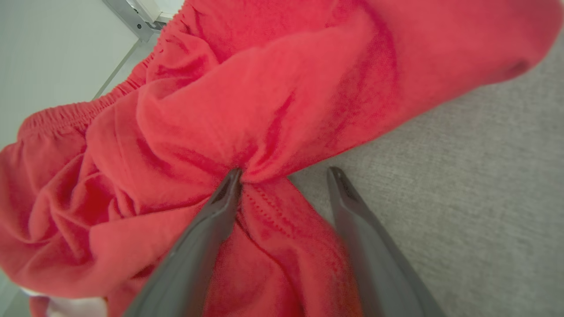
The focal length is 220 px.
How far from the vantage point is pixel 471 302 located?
0.208ft

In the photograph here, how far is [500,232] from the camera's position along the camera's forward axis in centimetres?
6.6

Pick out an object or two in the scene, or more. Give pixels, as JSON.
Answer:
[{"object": "crumpled red garment", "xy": [265, 97]}]

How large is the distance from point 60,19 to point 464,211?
2.515 feet

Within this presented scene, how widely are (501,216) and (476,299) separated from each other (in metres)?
0.028

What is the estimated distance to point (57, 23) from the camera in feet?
1.472

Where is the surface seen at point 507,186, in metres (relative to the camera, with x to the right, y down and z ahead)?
(0.077, 0.007, 0.069)

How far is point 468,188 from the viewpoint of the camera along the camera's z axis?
0.242 ft

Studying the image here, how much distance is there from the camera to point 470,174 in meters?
0.075

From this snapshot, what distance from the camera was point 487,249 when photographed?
0.217 ft

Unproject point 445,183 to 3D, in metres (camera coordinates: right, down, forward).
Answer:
(0.061, 0.006, 0.078)

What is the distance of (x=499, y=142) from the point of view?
74 mm

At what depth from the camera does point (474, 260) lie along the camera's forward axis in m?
0.067
